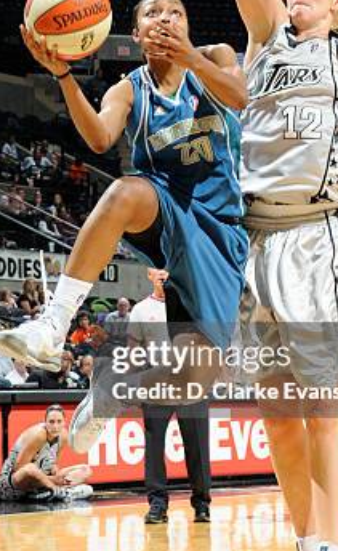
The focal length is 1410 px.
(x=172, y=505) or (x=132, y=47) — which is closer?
(x=172, y=505)

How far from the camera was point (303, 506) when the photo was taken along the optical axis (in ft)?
16.1

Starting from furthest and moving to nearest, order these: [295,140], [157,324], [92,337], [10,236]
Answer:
[10,236]
[92,337]
[157,324]
[295,140]

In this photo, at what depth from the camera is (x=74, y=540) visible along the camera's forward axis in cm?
875

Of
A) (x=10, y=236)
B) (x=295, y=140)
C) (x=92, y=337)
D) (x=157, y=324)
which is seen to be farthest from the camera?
(x=10, y=236)

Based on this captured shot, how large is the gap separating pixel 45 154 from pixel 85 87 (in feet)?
8.88

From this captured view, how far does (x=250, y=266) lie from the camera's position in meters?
4.78

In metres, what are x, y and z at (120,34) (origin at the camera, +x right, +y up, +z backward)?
(-0.96, 4.81, -27.98)

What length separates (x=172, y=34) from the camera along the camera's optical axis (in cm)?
467

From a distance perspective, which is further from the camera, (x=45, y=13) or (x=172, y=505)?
(x=172, y=505)

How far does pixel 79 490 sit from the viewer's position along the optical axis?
11.8 metres

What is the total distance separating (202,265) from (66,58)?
0.92 metres

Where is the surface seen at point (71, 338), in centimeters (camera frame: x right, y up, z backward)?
(-108, -70, -1568)

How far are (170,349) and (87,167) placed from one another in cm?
1798

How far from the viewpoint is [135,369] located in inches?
399

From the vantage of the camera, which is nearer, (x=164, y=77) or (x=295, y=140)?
(x=295, y=140)

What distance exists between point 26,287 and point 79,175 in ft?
20.5

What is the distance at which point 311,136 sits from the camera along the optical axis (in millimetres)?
4682

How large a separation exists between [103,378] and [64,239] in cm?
1153

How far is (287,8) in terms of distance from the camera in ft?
16.2

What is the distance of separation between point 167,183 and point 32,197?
632 inches

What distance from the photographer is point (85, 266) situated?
5.13 m

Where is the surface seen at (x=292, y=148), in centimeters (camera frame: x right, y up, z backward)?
(41, 43, -471)
